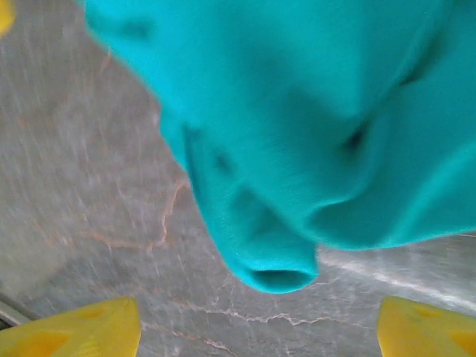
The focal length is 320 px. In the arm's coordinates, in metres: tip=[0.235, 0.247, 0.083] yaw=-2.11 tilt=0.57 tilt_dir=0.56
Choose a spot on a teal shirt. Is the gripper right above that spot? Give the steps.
Teal shirt: at (339, 124)
Spot straight below the gripper: (329, 241)
Gap right in the picture: about 0.015 m
Gap up in the picture: about 0.055 m
Picture right, in the arm's axes = (cos(yaw), sin(yaw)) = (cos(-2.11), sin(-2.11)) = (-0.513, -0.858)
Picture up, in the arm's axes = (-sin(yaw), cos(yaw)) = (0.858, -0.513)
Move = gap right * picture right + gap up * picture up = 0.015 * (-0.513, -0.858) + 0.055 * (0.858, -0.513) = (0.039, -0.041) m
New position = tip + move = (0.235, 0.247) + (0.039, -0.041) = (0.274, 0.206) m
Distance to move = sqrt(0.039^2 + (-0.041)^2) = 0.057 m
Lined up (within 0.02 m)? 0.057 >= 0.02, so no
